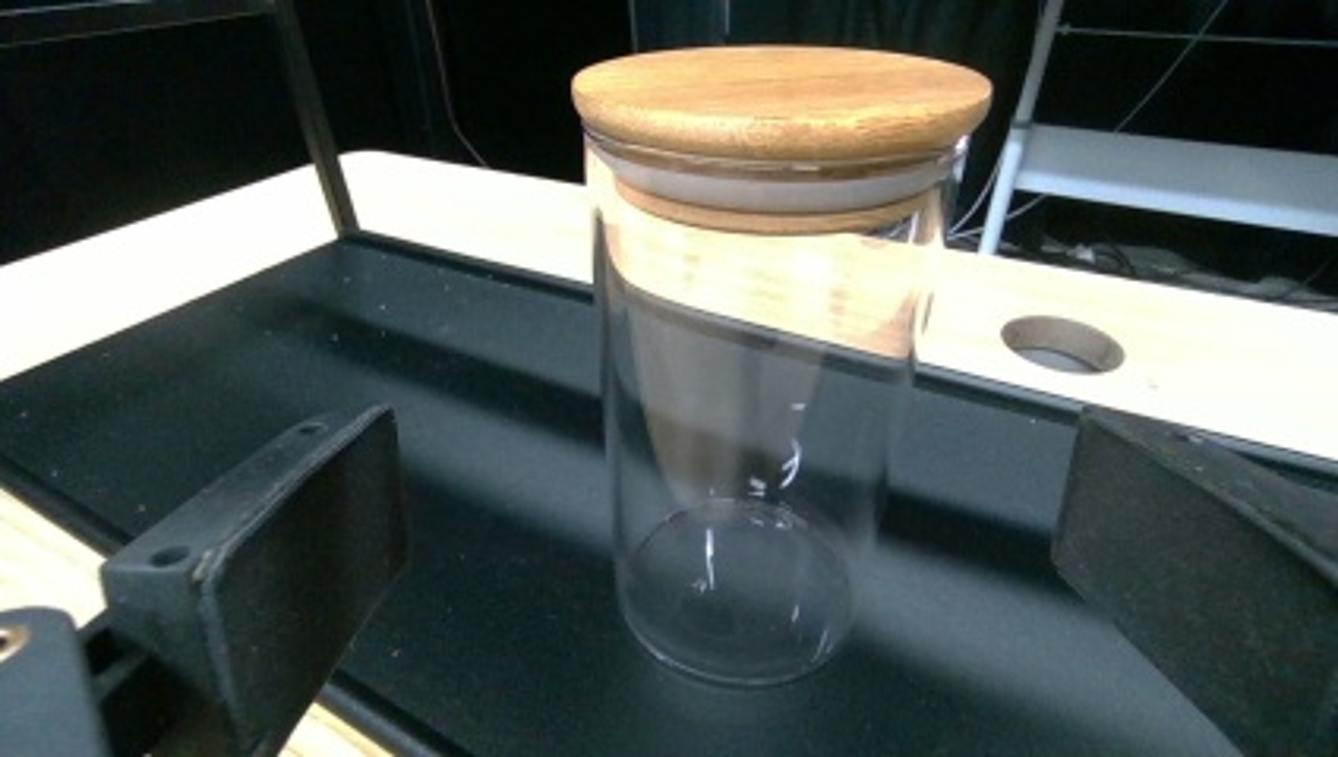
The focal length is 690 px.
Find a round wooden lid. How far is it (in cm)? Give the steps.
Location: (768, 102)
Endpoints: (575, 102), (986, 102)
Span in the image = 986 - 575 = 411 px
True span ≈ 6.0 cm
Depth = focal length · true span / span in the image = 690 · 6.0 / 411 = 10.1 cm
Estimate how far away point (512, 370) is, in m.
0.273
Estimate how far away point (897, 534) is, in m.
0.198
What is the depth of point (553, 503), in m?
0.210
